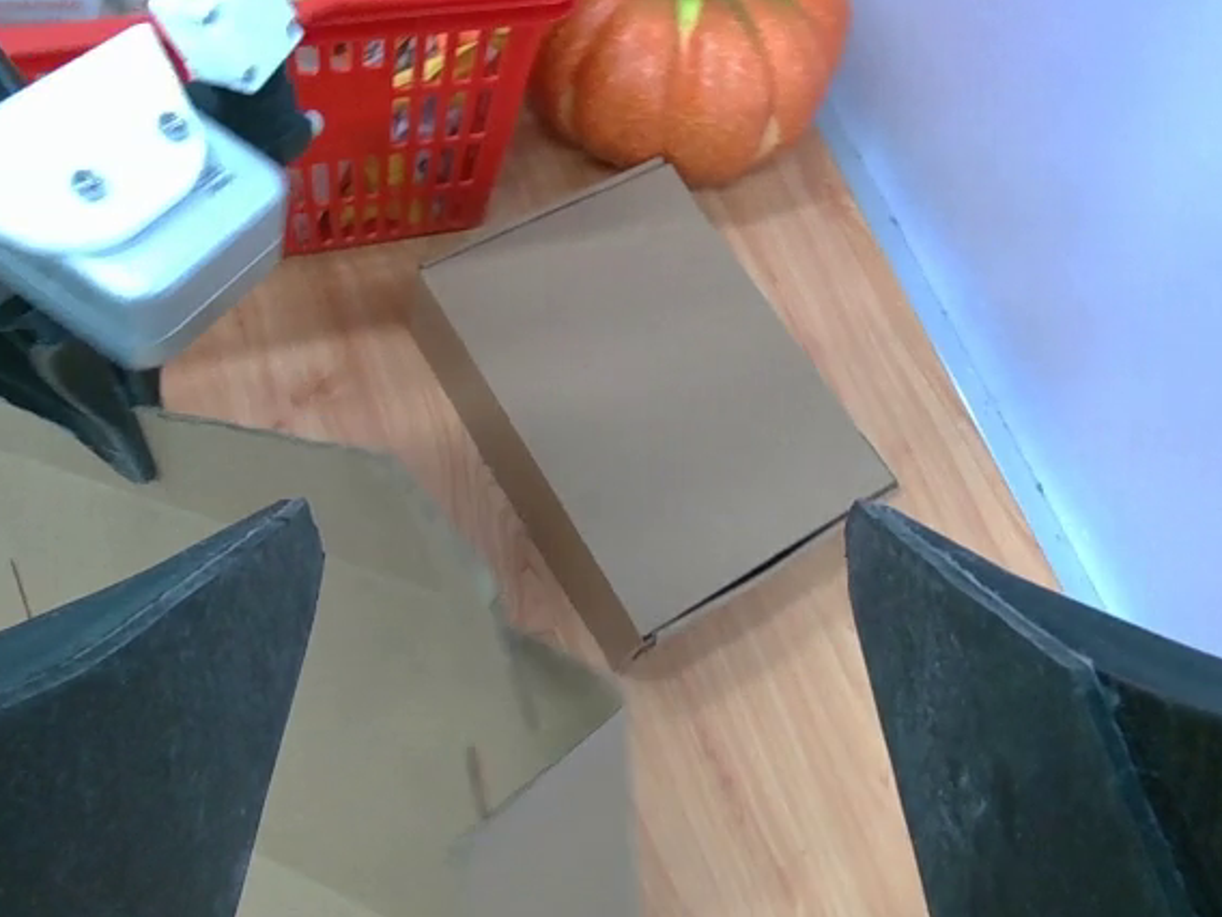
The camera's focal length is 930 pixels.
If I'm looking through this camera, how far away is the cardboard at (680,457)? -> Around 53.0 centimeters.
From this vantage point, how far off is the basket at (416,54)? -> Around 44.7 centimeters.
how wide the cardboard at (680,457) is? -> Around 19.9 centimeters.
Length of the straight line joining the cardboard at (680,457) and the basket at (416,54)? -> Around 25.5 centimeters.
